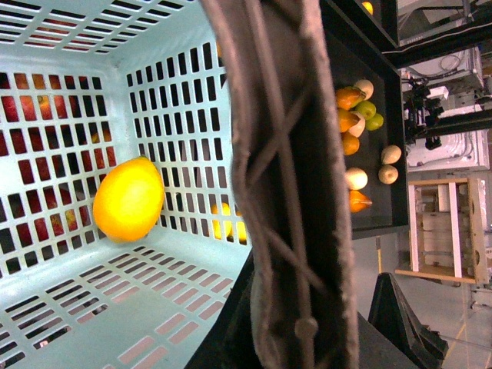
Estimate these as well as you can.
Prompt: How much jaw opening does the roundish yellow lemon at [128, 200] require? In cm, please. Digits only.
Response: 7.6

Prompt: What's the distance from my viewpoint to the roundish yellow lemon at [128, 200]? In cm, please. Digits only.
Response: 28.2

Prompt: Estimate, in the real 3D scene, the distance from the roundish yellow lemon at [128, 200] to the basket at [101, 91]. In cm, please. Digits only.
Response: 11.6

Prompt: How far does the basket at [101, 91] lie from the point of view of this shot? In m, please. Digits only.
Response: 0.305

